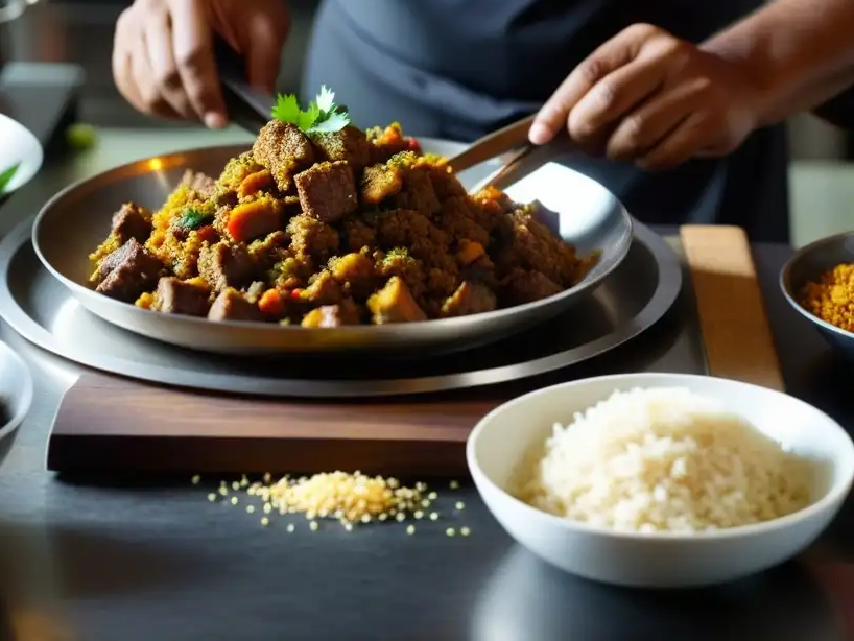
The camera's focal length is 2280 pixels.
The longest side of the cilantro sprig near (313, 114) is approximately 5 centimeters.
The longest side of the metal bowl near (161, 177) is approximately 36 centimeters.
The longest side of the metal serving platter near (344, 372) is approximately 38 centimeters.
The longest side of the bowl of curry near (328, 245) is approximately 34 centimeters.
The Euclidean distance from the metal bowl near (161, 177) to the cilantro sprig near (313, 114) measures 18 centimeters.
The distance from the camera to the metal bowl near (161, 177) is 150 centimeters.
